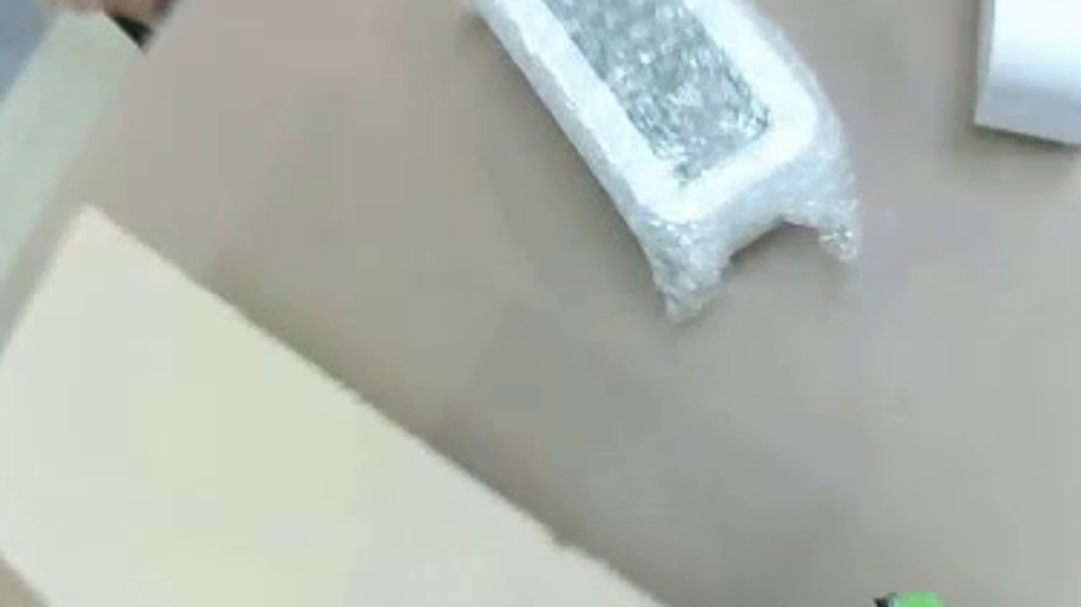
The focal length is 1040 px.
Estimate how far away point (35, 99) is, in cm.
160.9
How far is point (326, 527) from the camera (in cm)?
29.6
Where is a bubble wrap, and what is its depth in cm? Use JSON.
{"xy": [702, 125], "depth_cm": 34.3}
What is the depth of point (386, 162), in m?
0.426
